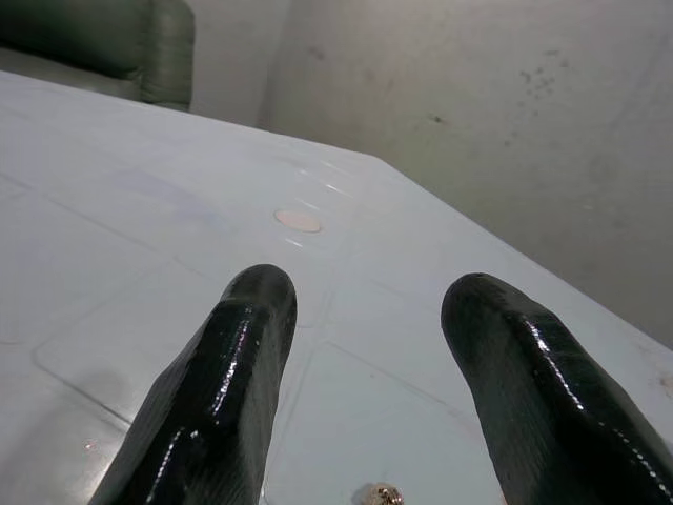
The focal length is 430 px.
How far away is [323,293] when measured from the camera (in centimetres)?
32.3

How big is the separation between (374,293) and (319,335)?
9.4 centimetres

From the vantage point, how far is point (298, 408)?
8.21 inches

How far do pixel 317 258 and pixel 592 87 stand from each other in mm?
739

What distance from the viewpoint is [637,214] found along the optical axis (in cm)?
79.4

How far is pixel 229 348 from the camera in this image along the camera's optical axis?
0.066 metres

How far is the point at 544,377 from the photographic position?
0.212 ft

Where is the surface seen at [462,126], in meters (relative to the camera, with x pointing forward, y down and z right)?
(0.965, -0.279, 0.268)

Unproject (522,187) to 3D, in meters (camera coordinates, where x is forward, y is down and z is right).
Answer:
(0.873, -0.128, 0.365)

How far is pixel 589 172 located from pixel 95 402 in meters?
0.889

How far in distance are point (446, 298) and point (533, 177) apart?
851 mm

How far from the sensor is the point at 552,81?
846mm

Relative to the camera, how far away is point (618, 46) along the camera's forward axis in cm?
80.3

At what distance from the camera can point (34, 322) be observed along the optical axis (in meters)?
0.199

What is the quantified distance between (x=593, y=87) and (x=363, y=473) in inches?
34.88

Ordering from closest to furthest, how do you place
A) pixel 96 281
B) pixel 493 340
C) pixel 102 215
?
pixel 493 340
pixel 96 281
pixel 102 215

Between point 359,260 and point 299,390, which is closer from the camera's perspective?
point 299,390

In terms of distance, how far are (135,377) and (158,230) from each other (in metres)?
0.154

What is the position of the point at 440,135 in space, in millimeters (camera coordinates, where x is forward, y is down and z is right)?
(1008, -271, 228)

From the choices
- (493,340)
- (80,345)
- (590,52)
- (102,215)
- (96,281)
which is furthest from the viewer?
(590,52)

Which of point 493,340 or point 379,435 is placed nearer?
point 493,340

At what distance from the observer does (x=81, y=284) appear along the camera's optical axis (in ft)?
0.769
